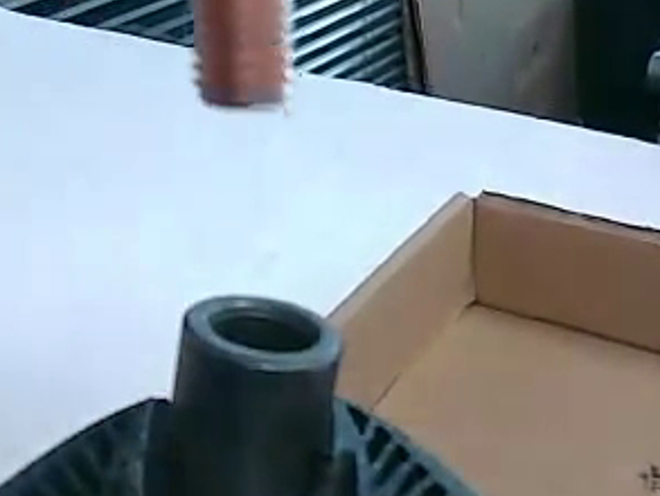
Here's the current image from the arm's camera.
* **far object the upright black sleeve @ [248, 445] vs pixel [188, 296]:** pixel [188, 296]
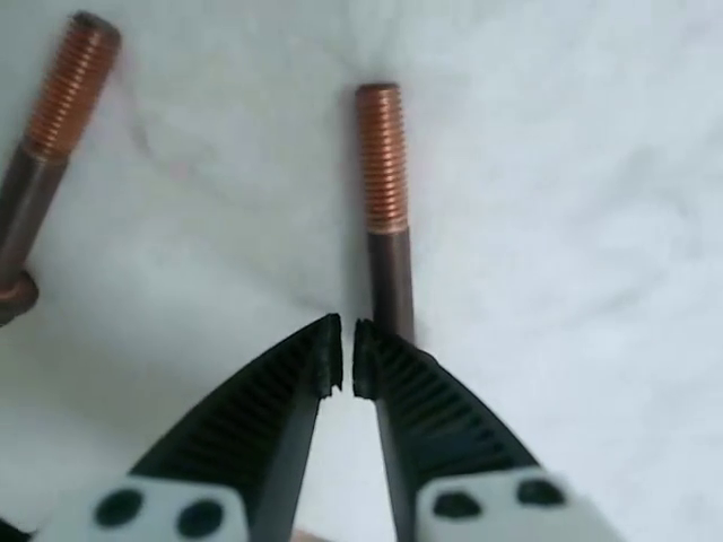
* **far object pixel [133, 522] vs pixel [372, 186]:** pixel [372, 186]
